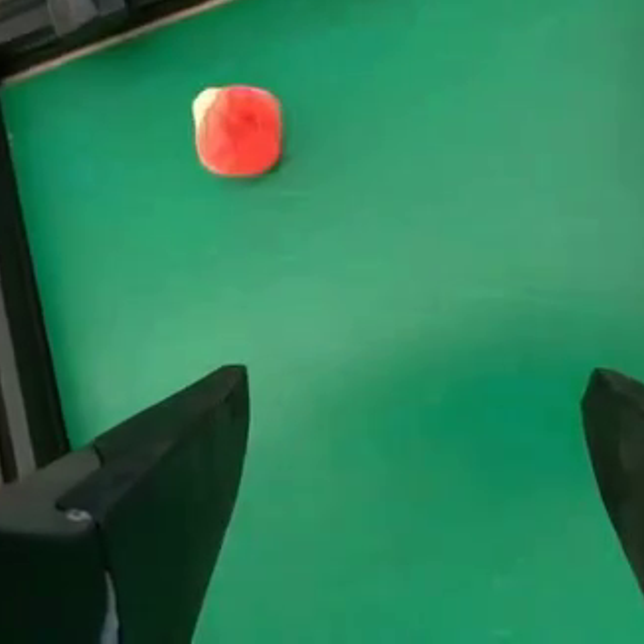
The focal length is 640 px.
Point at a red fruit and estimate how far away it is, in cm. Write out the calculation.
Location: (238, 109)
Edges: (238, 85), (238, 176)
Size in pixels = 176 - 85 = 91 px
Actual size ≈ 2.8 cm
Distance = focal length · actual size / size in pixels = 640 · 2.8 / 91 = 19.7 cm
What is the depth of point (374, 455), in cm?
20.0
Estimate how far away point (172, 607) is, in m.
0.083
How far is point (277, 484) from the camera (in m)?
0.207
